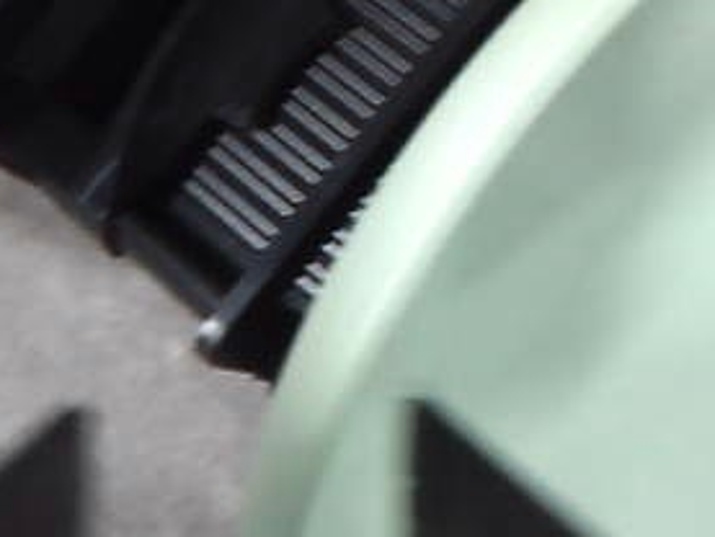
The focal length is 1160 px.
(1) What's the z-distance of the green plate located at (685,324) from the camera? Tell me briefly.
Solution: Depth: 16.3 cm.
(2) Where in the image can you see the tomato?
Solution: I can't spot any tomato.
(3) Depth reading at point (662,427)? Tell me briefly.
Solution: Point (662,427) sits about 16.9 cm away.
